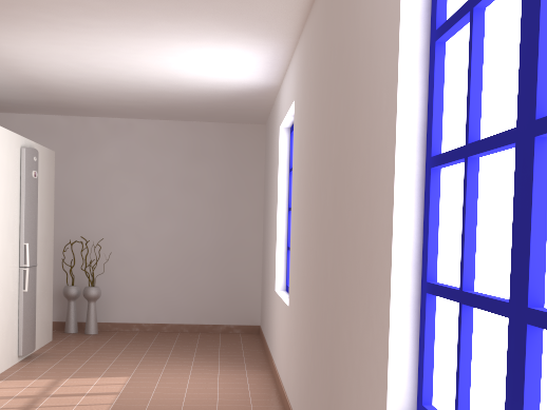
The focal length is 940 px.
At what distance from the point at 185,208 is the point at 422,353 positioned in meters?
8.82

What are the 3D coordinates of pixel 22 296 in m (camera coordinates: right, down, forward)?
(-2.21, 0.82, 8.40)

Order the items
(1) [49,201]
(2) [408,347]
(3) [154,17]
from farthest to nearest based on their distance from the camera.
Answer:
(1) [49,201] → (3) [154,17] → (2) [408,347]

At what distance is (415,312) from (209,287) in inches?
344

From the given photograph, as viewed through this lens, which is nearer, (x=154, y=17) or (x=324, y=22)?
(x=324, y=22)

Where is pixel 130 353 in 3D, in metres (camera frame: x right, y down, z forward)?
(-1.39, 1.45, 9.13)

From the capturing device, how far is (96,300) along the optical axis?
10.8 metres

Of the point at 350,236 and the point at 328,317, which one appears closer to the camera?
the point at 350,236

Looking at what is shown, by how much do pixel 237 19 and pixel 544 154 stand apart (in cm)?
430

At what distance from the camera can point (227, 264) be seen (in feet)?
36.8

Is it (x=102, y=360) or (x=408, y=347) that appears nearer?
(x=408, y=347)

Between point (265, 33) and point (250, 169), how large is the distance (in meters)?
5.17

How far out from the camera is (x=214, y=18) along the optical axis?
19.0 feet

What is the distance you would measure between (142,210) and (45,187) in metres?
1.73

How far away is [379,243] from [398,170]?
297 millimetres

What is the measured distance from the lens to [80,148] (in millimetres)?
11159

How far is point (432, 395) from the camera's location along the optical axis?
249cm

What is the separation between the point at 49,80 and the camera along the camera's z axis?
8530 mm

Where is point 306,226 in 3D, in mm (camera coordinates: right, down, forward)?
(188, 120, 5268)

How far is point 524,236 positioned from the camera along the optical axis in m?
1.69

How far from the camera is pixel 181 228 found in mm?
11186

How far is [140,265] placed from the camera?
11150 mm

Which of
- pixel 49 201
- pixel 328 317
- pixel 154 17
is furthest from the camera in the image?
pixel 49 201
